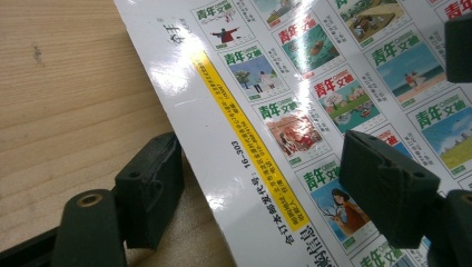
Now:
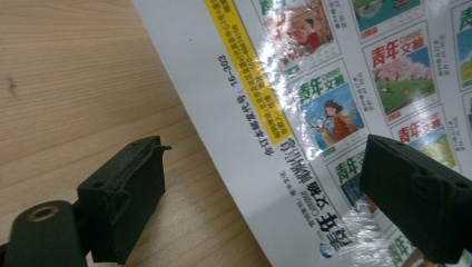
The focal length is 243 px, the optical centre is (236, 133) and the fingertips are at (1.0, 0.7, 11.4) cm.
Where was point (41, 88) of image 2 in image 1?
[64, 56]
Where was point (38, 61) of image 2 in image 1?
[61, 32]
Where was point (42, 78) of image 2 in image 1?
[64, 47]
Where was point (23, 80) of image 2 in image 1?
[47, 49]
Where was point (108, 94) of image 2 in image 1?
[125, 64]
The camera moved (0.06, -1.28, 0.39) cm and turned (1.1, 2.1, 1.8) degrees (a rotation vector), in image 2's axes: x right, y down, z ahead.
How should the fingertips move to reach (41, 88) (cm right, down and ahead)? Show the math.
Match in image 1: (64, 56)
Lens distortion: small
Corrected for the turn = (64, 56) rotated by (-1.1, -2.1, -1.8) degrees = (49, 65)
Parallax in y = 65 - 88 = -23 px
Pixels from centre = 65 - 133 = -68 px
Depth = (focal length * move down - pixels from centre * move ahead) / parallax = (243 * (-1.28) - (-68) * 0.39) / (-23) = (-311.04 - (-26.52)) / (-23) = -284.52 / (-23) = 12.4 cm
Right of the camera = (x - centre x) * depth / focal length = (41 - 236) * 12.4 / 243 = -10.0 cm
Down from the camera = (y - centre y) * depth / focal length = (88 - 133) * 12.4 / 243 = -2.3 cm
From the fingertips = (right, down, depth) - fingertips = (-10.0, -2.3, 12.4) - (1.0, 0.7, 11.4) = (-11.0, -3.0, 1.0) cm
Between the fingers? no
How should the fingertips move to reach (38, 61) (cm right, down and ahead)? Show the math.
Match in image 1: (61, 32)
Lens distortion: small
Corrected for the turn = (61, 32) rotated by (-1.1, -2.1, -1.8) degrees = (45, 40)
Parallax in y = 40 - 61 = -21 px
Pixels from centre = 40 - 133 = -93 px
Depth = (focal length * move down - pixels from centre * move ahead) / parallax = (243 * (-1.28) - (-93) * 0.39) / (-21) = (-311.04 - (-36.27)) / (-21) = -274.77 / (-21) = 13.1 cm
Right of the camera = (x - centre x) * depth / focal length = (38 - 236) * 13.1 / 243 = -10.7 cm
Down from the camera = (y - centre y) * depth / focal length = (61 - 133) * 13.1 / 243 = -3.9 cm
From the fingertips = (right, down, depth) - fingertips = (-10.7, -3.9, 13.1) - (1.0, 0.7, 11.4) = (-11.7, -4.6, 1.7) cm
Between the fingers? no
